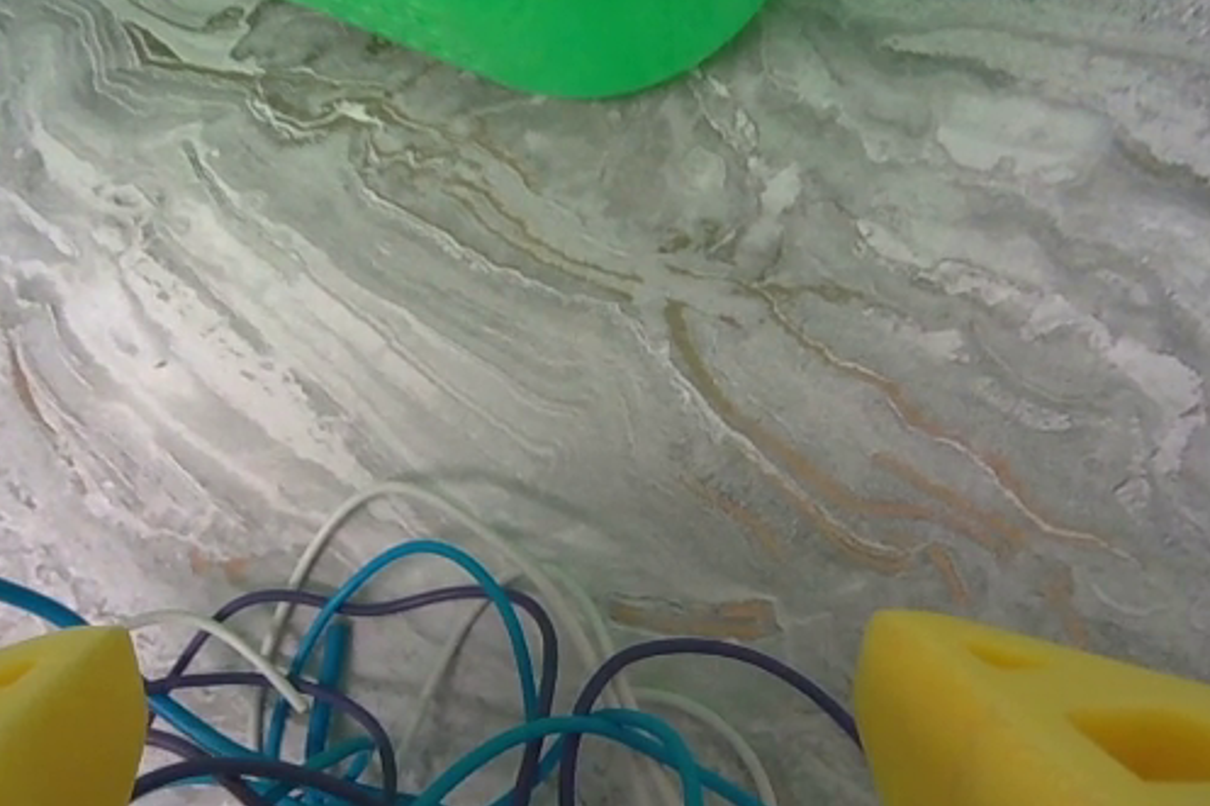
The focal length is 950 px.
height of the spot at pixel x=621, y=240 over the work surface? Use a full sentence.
Measured up from the work surface, the spot at pixel x=621, y=240 is at 0.0 cm.
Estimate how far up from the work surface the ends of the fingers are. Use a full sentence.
The tool tip's height over the work surface is 5.3 cm.
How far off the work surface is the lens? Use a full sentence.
The camera is 14.9 cm above the work surface.
